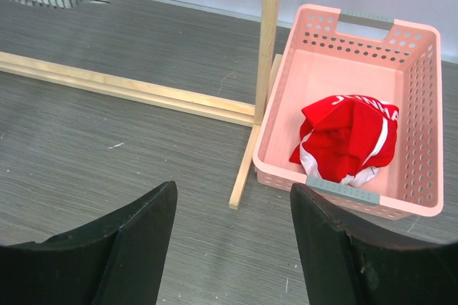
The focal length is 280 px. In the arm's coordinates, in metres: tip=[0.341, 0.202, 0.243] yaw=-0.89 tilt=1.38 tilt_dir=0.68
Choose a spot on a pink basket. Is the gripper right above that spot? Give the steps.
Pink basket: at (336, 63)
Where the gripper would land: (239, 256)
Offset right in the image: about 0.174 m
Offset up in the image: about 0.315 m
Image right, in the arm's axes = (cos(yaw), sin(yaw)) = (cos(-0.89), sin(-0.89)) = (0.629, -0.777)
Image up, in the arm's axes = (-sin(yaw), cos(yaw)) = (0.777, 0.629)
Move = offset right * image right + offset up * image up = 0.174 * (0.629, -0.777) + 0.315 * (0.777, 0.629) = (0.354, 0.063) m
Goal = tip + move = (0.341, 0.202) + (0.354, 0.063) = (0.695, 0.265) m
Distance to move = sqrt(0.354^2 + 0.063^2) = 0.360 m
Lined up (within 0.02 m)? 0.360 >= 0.02, so no
